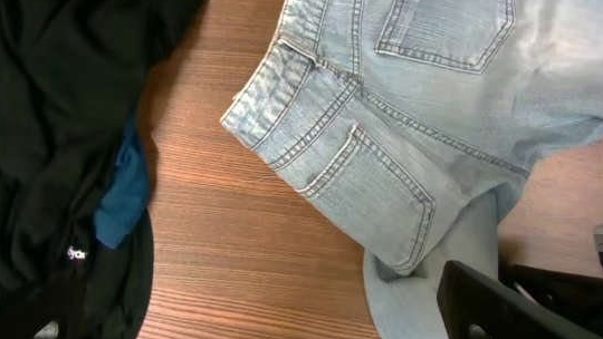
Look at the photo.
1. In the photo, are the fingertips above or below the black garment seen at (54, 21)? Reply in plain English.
In the photo, the fingertips are below the black garment seen at (54, 21).
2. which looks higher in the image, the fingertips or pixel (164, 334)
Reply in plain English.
In the image, the fingertips appear higher than pixel (164, 334).
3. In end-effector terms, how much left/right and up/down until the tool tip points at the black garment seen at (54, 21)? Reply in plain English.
You'd go 0.165 m left and 0.039 m up.
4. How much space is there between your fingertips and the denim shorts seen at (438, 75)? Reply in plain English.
0.321 m away.
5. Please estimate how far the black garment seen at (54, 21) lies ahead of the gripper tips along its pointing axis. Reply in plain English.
Roughly 0.223 m ahead of the tips.
